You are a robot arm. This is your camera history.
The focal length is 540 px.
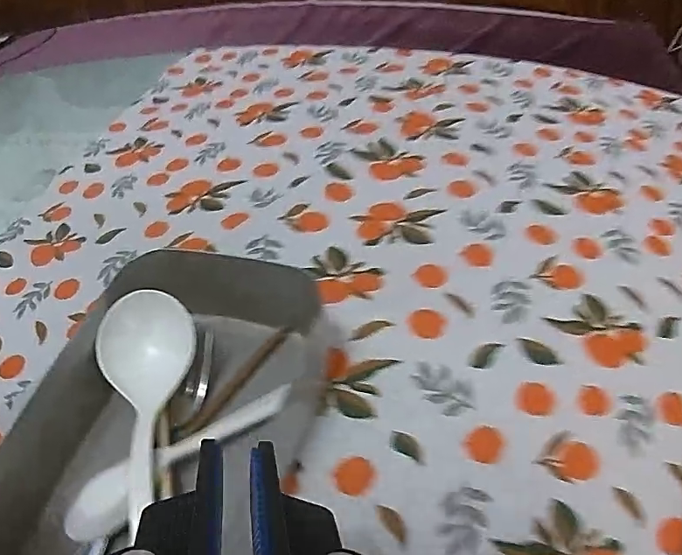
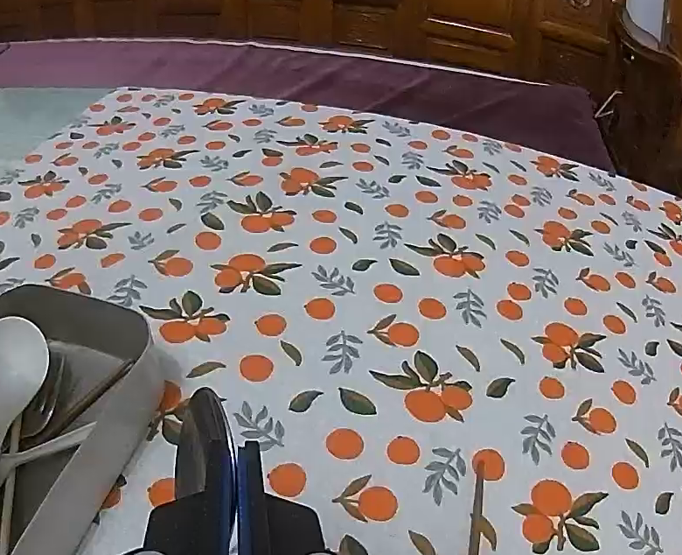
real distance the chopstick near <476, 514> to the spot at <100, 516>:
8.2in.
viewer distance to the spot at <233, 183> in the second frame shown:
20.0in.
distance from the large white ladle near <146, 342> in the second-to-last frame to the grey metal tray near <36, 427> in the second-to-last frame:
3.0in.
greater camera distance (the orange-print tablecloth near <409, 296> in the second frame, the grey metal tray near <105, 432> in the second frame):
The orange-print tablecloth.
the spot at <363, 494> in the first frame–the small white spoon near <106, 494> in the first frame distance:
4.8in.
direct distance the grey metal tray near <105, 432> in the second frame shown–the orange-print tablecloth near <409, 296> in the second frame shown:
9.4in.
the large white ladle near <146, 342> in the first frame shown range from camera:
10.8in.
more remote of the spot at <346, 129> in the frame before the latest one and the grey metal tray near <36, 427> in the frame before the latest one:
The spot at <346, 129> in the frame before the latest one.
